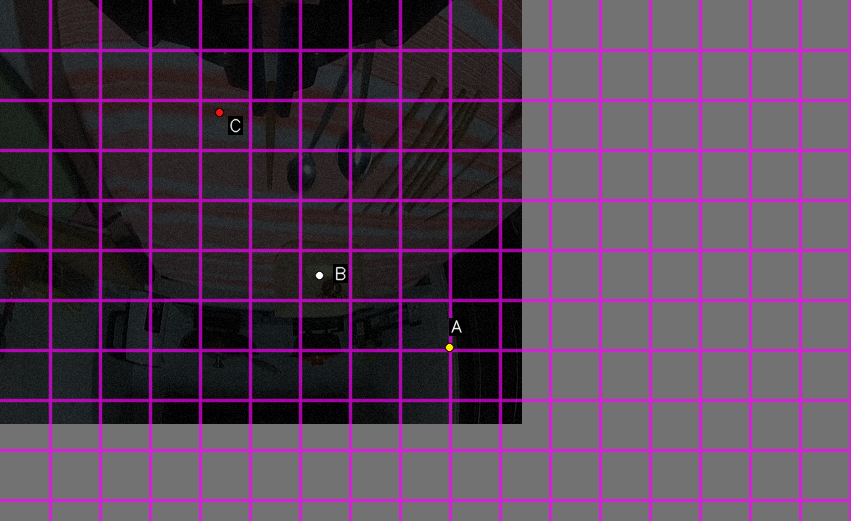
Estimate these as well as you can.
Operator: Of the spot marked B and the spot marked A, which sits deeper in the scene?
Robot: Of the spot marked B and the spot marked A, the camera is farther from the spot marked A.
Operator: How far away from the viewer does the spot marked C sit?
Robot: Along the camera's viewing axis, the spot marked C is 0.229 meters out.
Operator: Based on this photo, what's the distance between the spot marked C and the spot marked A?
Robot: The spot marked C and the spot marked A sit about 1.078 meters from each other.
